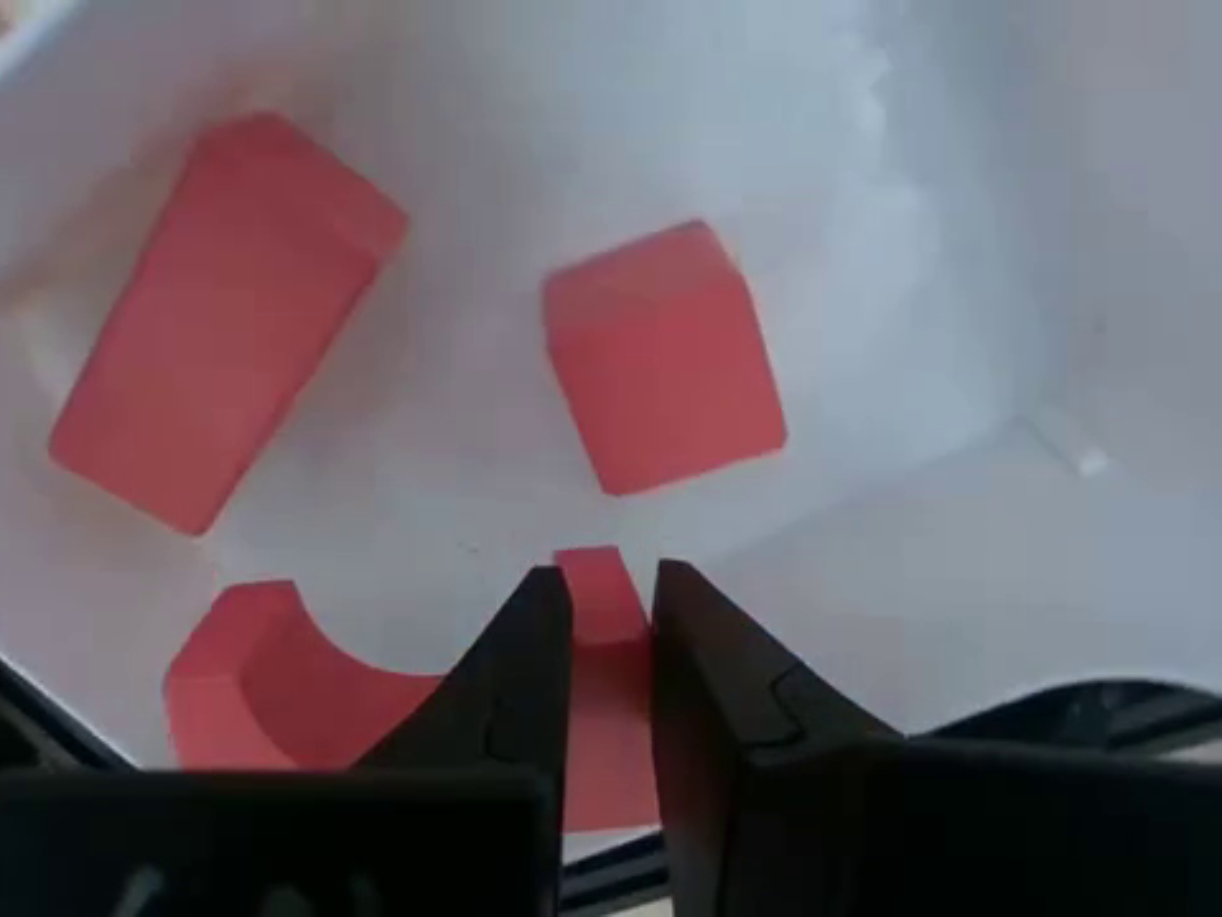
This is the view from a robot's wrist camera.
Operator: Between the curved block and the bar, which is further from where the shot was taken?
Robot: bar
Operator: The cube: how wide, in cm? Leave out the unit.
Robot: 3.1
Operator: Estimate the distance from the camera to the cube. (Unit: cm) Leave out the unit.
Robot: 12.5
